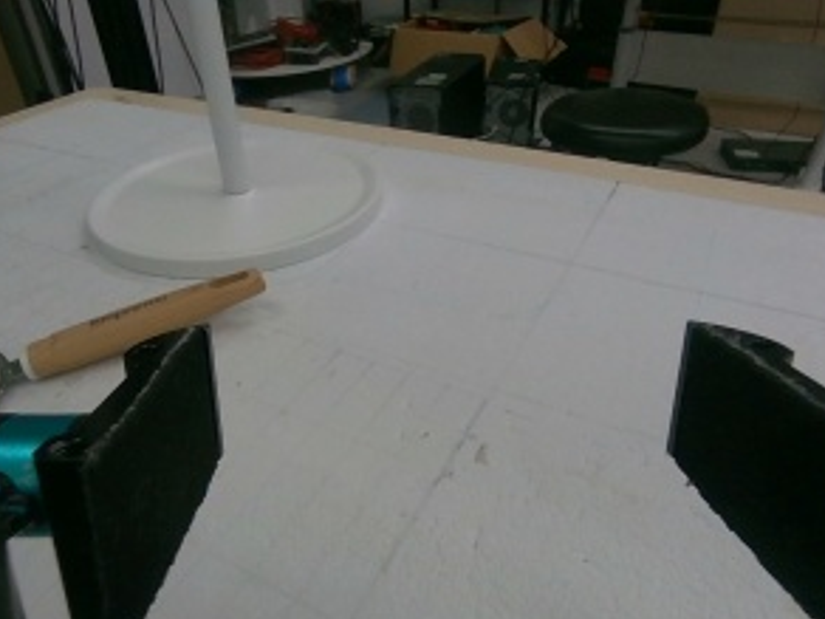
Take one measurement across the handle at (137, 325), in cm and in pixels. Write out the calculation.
Physical size ≈ 12.3 cm
Opposite edges: (21, 364), (265, 283)
Size in pixels = sqrt((265 - 21)^2 + (364 - 283)^2) = 257 px
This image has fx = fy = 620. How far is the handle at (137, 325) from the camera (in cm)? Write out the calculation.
Depth = focal length * physical size / size in pixels = 620 * 12.3 / 257 = 29.7 cm
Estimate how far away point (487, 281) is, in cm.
35.3
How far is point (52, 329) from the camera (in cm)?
33.4
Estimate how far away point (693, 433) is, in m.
0.10
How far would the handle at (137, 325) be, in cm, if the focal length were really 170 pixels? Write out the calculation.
Depth = focal length * physical size / size in pixels = 170 * 12.3 / 257 = 8.1 cm
